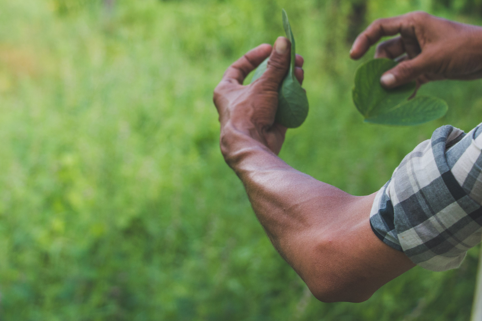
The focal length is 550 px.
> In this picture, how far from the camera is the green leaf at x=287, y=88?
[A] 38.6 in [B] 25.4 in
[B] 25.4 in
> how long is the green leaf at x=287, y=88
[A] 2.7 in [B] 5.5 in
[B] 5.5 in
